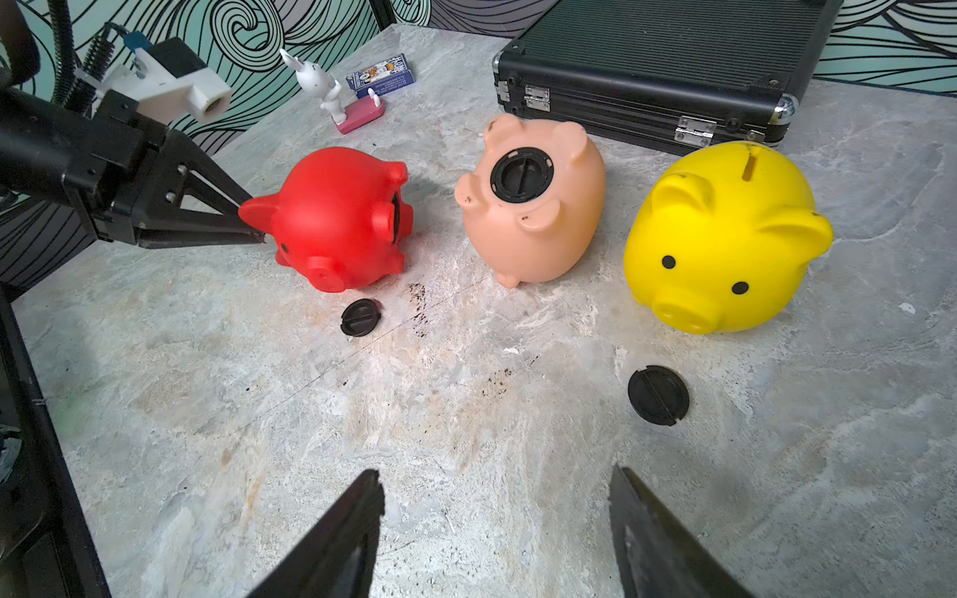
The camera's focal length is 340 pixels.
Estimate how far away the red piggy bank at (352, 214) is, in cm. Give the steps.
Physical size ≈ 12.5 cm
Opposite edges: (285, 265), (408, 173)
Size in the image = √((408 − 285)² + (265 − 173)²) = 154 px
Depth = focal length × physical size / size in the image = 340 × 12.5 / 154 = 27.6 cm
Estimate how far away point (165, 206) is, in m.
0.228
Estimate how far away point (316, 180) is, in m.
0.258
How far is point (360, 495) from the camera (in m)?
0.085
